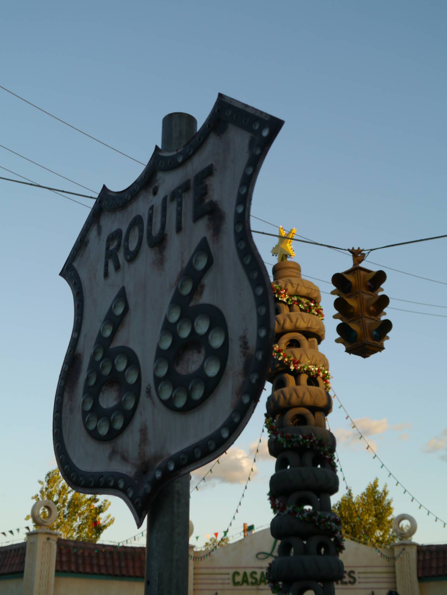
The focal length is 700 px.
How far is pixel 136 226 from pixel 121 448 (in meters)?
1.71

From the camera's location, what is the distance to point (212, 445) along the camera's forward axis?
381cm

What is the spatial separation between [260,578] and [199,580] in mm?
1966

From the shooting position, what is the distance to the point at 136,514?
13.5ft

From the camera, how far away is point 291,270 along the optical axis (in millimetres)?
16525

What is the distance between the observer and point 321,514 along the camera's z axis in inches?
523

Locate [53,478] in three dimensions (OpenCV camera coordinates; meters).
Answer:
(-7.22, 7.69, 29.47)

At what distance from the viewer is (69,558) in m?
20.3

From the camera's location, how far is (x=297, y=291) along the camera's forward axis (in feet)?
51.8

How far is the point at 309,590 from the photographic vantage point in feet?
48.4

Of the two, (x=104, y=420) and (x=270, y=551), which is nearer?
(x=104, y=420)

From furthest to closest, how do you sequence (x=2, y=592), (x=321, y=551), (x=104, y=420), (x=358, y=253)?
(x=2, y=592) → (x=321, y=551) → (x=358, y=253) → (x=104, y=420)

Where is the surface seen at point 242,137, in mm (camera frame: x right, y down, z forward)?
(119, -1027, 4481)

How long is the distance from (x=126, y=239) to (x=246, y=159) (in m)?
1.37

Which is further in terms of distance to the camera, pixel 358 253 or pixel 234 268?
pixel 358 253

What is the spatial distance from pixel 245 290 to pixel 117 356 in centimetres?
125

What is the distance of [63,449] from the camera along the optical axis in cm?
499

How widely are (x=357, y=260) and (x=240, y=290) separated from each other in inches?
175

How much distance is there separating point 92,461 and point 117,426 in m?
0.36

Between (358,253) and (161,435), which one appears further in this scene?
(358,253)

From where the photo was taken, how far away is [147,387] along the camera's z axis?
4.42 m

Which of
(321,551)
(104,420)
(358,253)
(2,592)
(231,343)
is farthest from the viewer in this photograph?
(2,592)

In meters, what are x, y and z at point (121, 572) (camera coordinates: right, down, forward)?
(-3.09, 8.36, 21.08)
